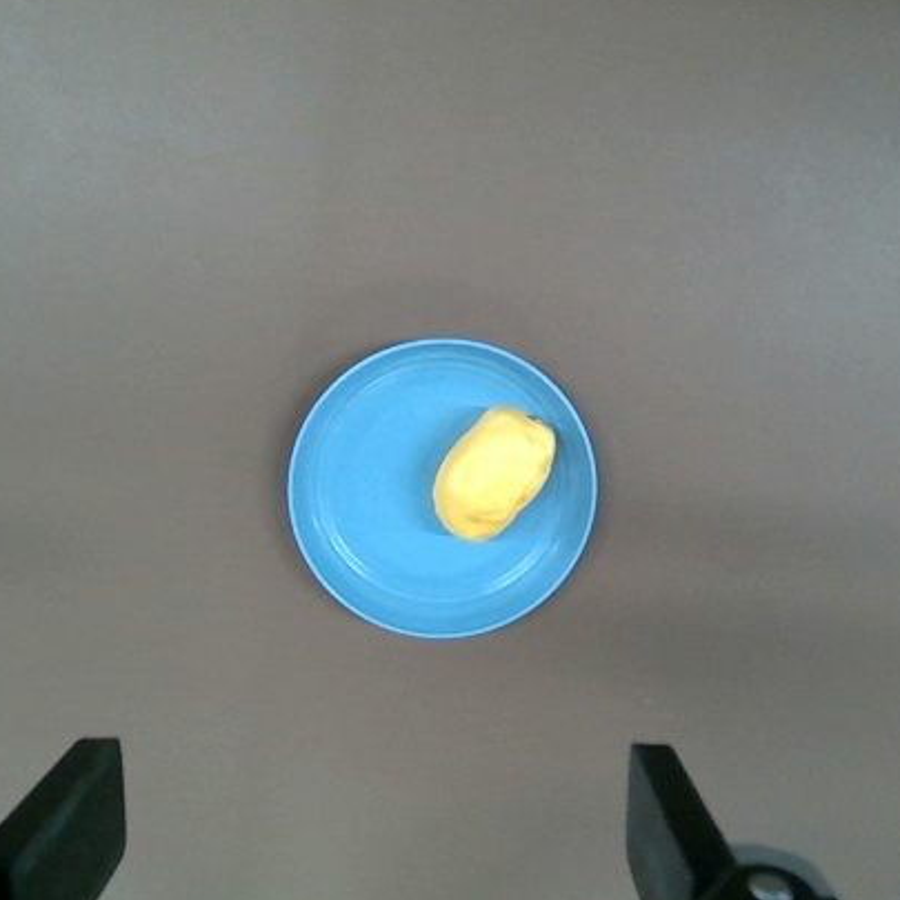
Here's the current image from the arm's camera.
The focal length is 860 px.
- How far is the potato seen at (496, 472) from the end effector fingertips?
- 14.6in
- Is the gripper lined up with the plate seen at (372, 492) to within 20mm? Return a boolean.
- false
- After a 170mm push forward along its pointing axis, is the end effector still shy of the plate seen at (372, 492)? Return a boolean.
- true
